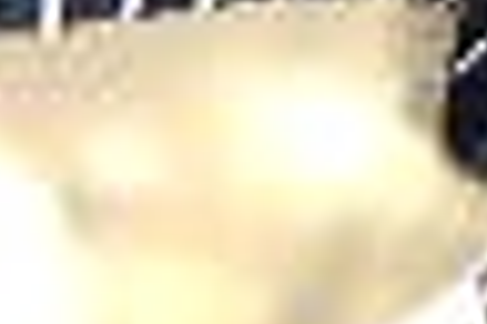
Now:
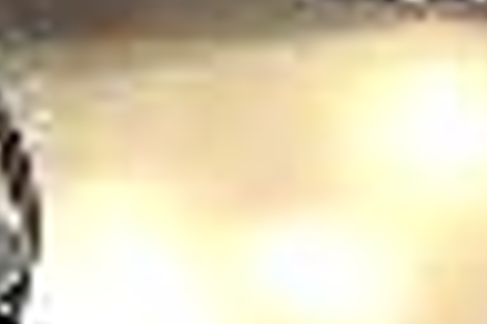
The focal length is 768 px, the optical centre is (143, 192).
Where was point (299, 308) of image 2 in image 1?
[45, 129]
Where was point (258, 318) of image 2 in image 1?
[12, 129]
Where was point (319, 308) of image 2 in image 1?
[61, 134]
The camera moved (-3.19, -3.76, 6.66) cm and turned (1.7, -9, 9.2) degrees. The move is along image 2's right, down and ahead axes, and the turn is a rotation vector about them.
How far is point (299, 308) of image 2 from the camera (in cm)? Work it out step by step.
Match in image 1: (45, 129)
Lens distortion: small
Without the rotation = (45, 129) rotated by (-1.7, 9, -9.2) degrees = (159, 159)
Parallax in y = 159 - 308 = -149 px
Pixels from centre = 159 - 192 = -33 px
Depth = (focal length × move down - pixels from centre × move ahead) / parallax = (768 × (-3.76) - (-33) × 6.66) / (-149) = (-2887.68 - (-219.78)) / (-149) = -2667.9 / (-149) = 17.9 cm
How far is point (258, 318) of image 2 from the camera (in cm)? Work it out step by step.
Match in image 1: (12, 129)
Lens distortion: small
Without the rotation = (12, 129) rotated by (-1.7, 9, -9.2) degrees = (127, 164)
Parallax in y = 164 - 318 = -154 px
Pixels from centre = 164 - 192 = -28 px
Depth = (focal length × move down - pixels from centre × move ahead) / parallax = (768 × (-3.76) - (-28) × 6.66) / (-154) = (-2887.68 - (-186.48)) / (-154) = -2701.2 / (-154) = 17.5 cm
